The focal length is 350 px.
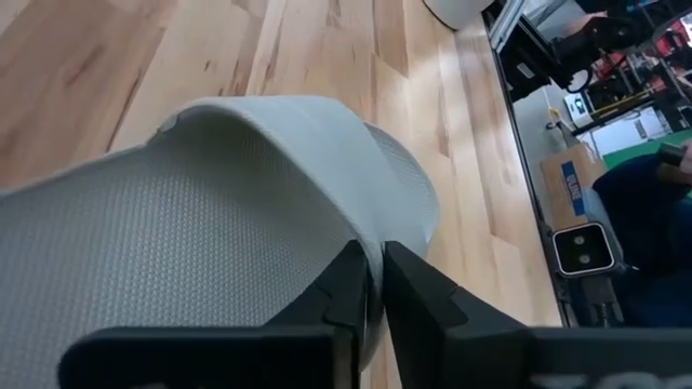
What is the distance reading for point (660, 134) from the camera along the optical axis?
3112 mm

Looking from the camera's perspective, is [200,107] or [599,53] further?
[599,53]

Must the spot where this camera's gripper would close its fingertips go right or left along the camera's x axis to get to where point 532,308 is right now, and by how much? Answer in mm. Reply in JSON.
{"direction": "right", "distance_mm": 144}

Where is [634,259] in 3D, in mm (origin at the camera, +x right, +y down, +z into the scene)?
(633, 138, 767)

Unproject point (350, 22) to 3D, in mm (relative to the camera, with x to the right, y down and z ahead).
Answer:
(2, -142, 283)

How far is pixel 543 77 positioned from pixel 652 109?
12.043ft

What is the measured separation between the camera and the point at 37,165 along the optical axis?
0.384 feet

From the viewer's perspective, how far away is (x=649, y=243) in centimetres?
73.8

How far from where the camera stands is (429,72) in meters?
0.339

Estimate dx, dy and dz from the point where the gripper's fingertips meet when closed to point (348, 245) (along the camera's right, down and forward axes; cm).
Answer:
(-1.0, -0.5, -0.9)

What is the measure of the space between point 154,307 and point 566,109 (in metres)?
4.994

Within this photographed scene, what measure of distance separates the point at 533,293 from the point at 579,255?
0.202 ft

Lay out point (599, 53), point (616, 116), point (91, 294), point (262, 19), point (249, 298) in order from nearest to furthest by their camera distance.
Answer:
1. point (91, 294)
2. point (249, 298)
3. point (262, 19)
4. point (599, 53)
5. point (616, 116)

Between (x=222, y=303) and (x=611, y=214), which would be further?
(x=611, y=214)

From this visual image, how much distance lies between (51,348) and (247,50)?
16.4 centimetres

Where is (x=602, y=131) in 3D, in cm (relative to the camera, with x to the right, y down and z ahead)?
(262.5, -68.4, 357.5)

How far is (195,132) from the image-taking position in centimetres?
13.5

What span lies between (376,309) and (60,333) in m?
0.092

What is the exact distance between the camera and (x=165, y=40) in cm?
16.7

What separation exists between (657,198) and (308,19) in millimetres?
794

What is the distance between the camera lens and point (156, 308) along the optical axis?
0.115 meters

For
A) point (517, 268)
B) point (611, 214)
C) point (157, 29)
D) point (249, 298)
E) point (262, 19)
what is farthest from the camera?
point (611, 214)

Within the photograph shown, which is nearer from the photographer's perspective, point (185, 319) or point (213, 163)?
point (185, 319)

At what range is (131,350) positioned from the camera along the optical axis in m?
0.034

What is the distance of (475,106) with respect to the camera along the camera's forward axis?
378 mm

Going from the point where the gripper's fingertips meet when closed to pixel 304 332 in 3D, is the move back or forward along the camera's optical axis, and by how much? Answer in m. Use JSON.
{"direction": "back", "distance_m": 0.075}

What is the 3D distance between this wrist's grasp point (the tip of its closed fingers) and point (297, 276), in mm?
45
